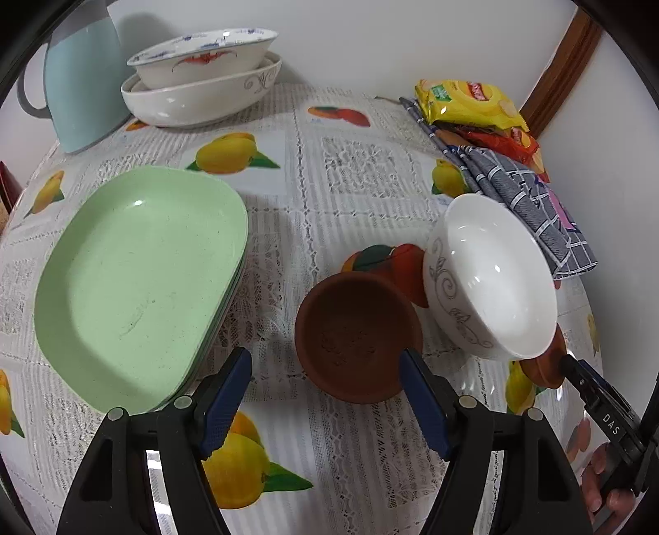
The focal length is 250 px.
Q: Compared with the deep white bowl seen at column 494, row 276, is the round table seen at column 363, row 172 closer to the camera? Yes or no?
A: no
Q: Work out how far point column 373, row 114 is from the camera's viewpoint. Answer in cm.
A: 29.7 cm
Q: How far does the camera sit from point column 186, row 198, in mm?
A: 137 mm
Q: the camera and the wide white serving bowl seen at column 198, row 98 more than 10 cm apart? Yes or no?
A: yes
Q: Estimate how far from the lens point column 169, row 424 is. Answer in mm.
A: 58 mm
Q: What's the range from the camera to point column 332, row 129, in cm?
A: 24.8 cm
